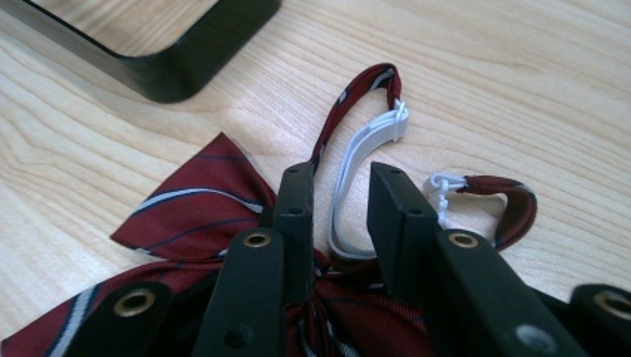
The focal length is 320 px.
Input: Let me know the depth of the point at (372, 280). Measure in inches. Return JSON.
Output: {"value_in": 3.8}
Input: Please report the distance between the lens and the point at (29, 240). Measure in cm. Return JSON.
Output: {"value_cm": 12.7}
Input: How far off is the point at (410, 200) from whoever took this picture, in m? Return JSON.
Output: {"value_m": 0.079}
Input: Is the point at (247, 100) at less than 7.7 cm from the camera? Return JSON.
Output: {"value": false}
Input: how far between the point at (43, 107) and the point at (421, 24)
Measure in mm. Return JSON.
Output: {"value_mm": 191}
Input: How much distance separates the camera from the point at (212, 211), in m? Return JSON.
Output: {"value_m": 0.108}
